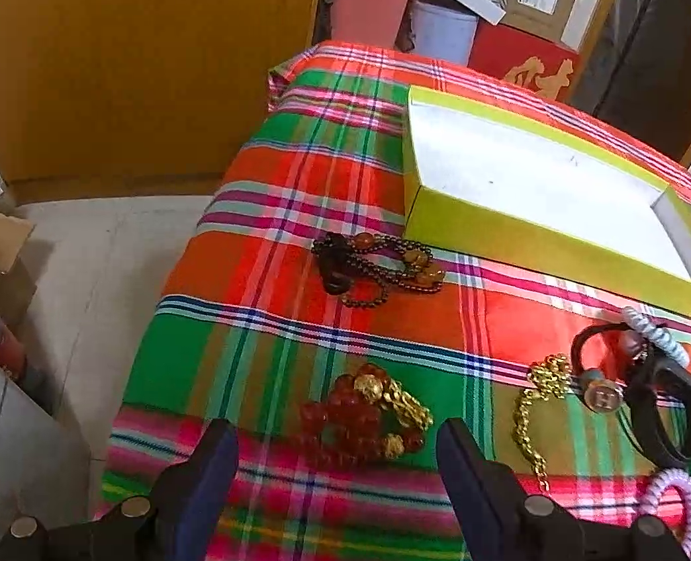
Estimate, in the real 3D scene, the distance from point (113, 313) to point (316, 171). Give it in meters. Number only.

0.665

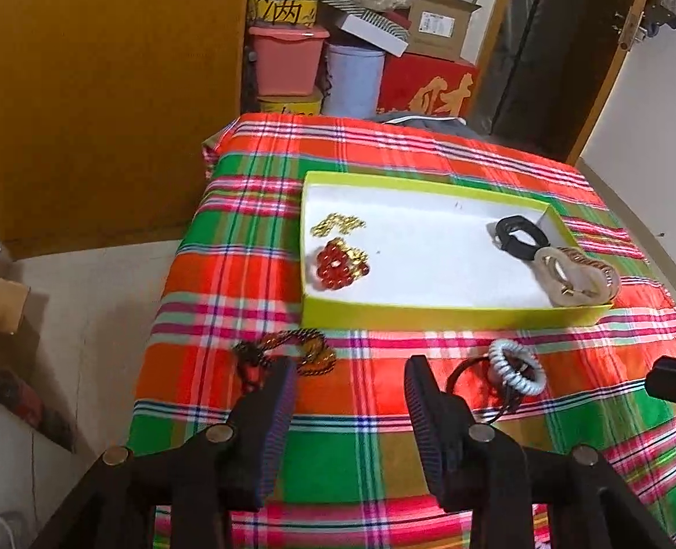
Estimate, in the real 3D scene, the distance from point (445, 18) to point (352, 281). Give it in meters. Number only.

1.159

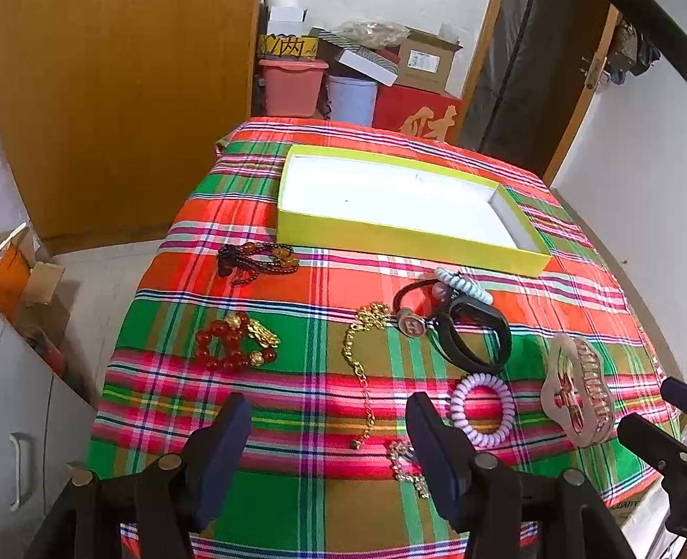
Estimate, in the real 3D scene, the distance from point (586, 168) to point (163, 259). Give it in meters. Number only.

2.254

